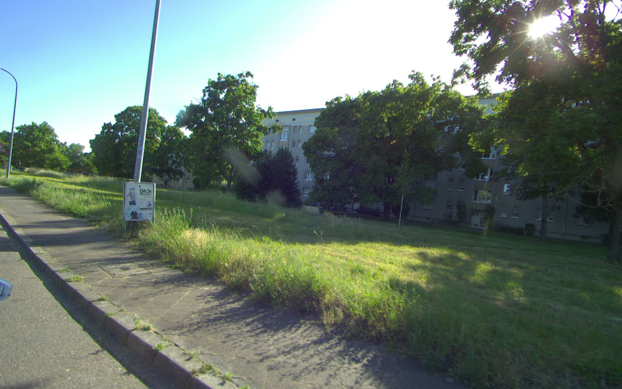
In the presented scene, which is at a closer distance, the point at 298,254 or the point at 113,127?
the point at 298,254

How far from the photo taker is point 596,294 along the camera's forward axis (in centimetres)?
631

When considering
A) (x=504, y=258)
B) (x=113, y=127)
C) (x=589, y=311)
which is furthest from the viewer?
(x=113, y=127)

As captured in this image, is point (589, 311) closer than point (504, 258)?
Yes

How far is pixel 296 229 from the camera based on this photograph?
41.8 ft

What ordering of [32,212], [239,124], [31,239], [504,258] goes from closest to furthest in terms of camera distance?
[31,239] → [504,258] → [32,212] → [239,124]

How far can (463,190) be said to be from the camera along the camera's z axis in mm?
41598

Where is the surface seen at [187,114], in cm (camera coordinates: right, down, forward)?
(-1136, -781, 2915)

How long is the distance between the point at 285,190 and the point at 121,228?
3501 centimetres

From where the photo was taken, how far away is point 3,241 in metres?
6.54

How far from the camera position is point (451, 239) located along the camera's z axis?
1760cm

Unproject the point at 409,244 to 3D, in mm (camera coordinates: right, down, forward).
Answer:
(3739, 1551, 12339)

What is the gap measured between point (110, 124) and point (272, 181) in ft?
133

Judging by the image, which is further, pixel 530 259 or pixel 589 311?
pixel 530 259

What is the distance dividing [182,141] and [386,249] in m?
66.1

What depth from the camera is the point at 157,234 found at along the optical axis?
6564mm

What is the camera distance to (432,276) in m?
6.43

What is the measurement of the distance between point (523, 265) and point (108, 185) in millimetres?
39583

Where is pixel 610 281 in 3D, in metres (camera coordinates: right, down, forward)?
(7.78, 1.98, 8.35)

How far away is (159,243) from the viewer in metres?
6.46

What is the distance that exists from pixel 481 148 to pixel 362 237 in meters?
5.53

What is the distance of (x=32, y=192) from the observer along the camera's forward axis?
58.9ft

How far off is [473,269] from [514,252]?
7047mm
